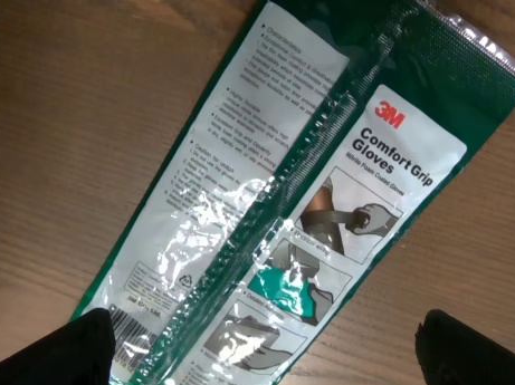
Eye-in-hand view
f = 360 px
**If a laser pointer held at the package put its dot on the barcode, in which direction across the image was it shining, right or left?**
Left.

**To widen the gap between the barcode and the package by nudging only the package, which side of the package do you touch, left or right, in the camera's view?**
Left.

